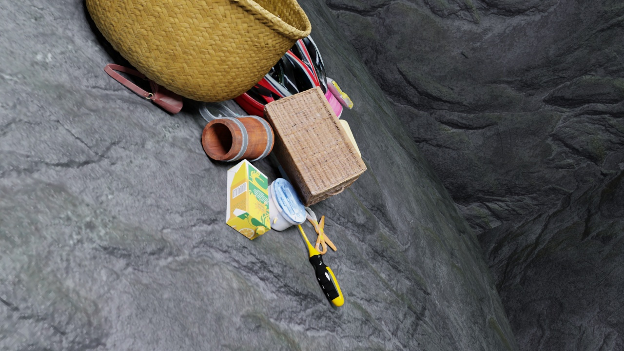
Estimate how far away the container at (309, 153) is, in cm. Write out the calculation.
Edges: (288, 96), (337, 194)
Real size across the view ~ 20.6 cm
Size in pixels = sqrt((337 - 288)**2 + (194 - 96)**2) = 110 px
Focal length ~ 450 px
Depth = focal length * real size / size in pixels = 450 * 20.6 / 110 = 84.3 cm
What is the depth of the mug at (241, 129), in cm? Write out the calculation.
Edges: (202, 136), (274, 136)
Real size across the view ~ 12.3 cm
Size in pixels = 274 - 202 = 72 px
Depth = focal length * real size / size in pixels = 450 * 12.3 / 72 = 76.9 cm
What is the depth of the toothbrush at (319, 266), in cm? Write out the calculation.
Edges: (299, 224), (340, 306)
Real size across the view ~ 17.3 cm
Size in pixels = sqrt((340 - 299)**2 + (306 - 224)**2) = 92 px
Depth = focal length * real size / size in pixels = 450 * 17.3 / 92 = 84.6 cm
